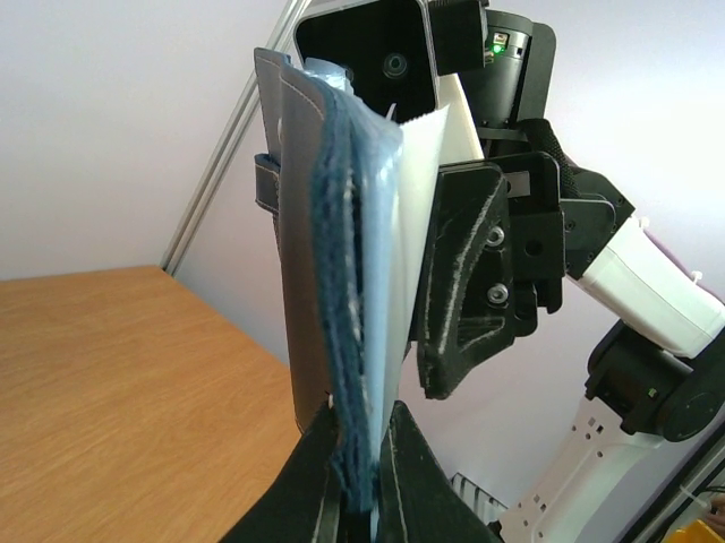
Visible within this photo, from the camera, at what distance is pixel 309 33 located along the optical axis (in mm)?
139

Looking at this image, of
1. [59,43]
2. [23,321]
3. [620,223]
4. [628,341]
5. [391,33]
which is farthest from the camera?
[23,321]

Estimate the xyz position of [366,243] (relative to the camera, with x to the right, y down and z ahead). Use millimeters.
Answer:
(1, -4, 71)

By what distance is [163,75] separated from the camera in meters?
0.682

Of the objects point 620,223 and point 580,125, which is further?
point 580,125

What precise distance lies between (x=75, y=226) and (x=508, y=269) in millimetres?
747

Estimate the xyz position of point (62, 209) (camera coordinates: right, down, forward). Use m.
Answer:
(-0.449, -0.089, 0.666)

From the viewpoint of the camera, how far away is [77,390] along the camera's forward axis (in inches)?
21.21

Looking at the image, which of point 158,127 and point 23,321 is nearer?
point 23,321

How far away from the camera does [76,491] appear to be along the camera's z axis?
433 millimetres

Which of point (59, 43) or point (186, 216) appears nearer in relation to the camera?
point (59, 43)

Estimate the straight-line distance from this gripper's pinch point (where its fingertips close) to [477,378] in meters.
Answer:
0.752

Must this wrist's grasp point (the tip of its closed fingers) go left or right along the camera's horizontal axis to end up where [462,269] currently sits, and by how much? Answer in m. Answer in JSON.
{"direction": "right", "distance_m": 0.027}

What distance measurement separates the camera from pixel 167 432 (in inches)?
21.96

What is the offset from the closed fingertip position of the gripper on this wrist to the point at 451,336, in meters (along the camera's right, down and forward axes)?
(0.023, -0.017, 0.017)

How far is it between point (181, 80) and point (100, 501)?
0.608 m

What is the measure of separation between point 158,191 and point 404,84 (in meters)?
0.775

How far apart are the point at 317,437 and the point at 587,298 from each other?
763 millimetres

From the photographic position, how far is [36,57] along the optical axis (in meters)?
0.516

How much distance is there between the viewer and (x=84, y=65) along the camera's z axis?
0.568 m

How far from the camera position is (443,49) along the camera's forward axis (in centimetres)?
14.6

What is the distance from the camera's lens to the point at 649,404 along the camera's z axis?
388 mm

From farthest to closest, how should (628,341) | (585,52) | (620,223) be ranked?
(585,52), (628,341), (620,223)

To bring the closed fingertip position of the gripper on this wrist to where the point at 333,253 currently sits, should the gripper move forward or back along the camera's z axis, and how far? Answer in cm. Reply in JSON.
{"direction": "back", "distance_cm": 2.4}

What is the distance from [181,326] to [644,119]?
2.732ft

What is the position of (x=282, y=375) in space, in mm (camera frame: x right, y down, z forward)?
(-141, 198, 819)

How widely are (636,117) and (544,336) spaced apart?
37.9 cm
